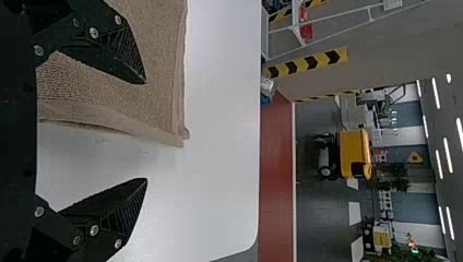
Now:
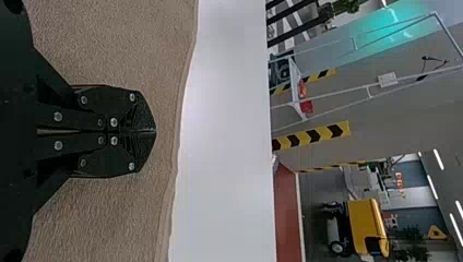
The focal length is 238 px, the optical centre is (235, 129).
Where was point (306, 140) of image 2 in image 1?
[303, 67]
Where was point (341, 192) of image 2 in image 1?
[336, 127]
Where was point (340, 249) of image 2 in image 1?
[328, 172]
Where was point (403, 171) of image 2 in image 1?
[399, 111]
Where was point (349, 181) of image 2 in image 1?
[345, 117]
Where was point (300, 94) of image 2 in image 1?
[301, 18]
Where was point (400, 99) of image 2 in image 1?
[401, 23]
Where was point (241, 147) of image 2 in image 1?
[234, 19]
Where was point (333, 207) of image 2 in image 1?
[326, 138]
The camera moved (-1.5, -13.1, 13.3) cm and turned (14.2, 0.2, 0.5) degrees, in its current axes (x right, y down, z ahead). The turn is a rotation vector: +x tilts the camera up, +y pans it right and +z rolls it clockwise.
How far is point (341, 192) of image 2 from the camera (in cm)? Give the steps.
Same point in image 1: (336, 127)
Lens distortion: small
With the camera's turn undone = (336, 127) rotated by (-14.2, -0.2, -0.5) degrees = (338, 186)
Parallax in y = 186 - 192 = -6 px, too small to triangulate
Estimated depth ≈ 537.3 cm
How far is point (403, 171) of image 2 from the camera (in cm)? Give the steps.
Same point in image 1: (399, 111)
Lens distortion: small
With the camera's turn undone = (399, 111) rotated by (-14.2, -0.2, -0.5) degrees = (400, 169)
Parallax in x = 400 - 403 = -3 px, too small to triangulate
Estimated depth ≈ 1117.2 cm
